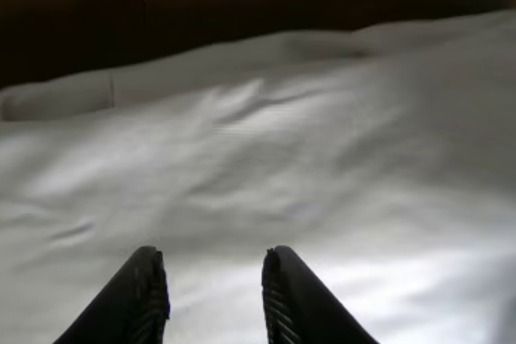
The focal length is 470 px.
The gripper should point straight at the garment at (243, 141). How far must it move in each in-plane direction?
1 centimetre to the right; 0 centimetres up.
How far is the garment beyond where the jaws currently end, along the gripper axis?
5 centimetres.
